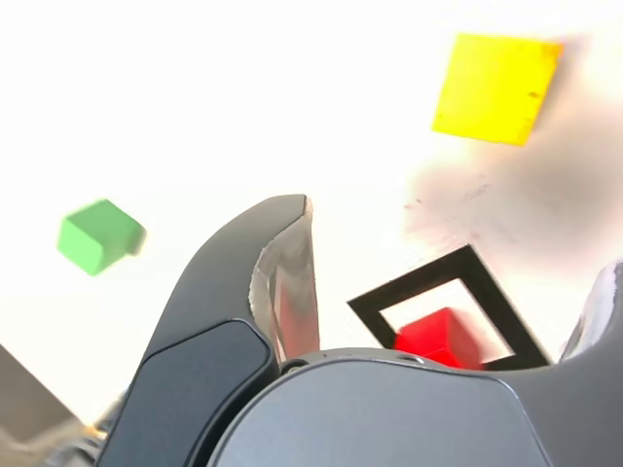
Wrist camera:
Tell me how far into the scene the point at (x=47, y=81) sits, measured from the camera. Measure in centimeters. 27.9 cm.
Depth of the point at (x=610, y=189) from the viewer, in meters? 0.194 m.
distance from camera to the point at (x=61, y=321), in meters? 0.425 m.
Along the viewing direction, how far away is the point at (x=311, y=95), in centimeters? 22.2 cm.
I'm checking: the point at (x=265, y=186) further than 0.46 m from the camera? Nope.
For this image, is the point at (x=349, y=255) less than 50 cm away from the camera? Yep.
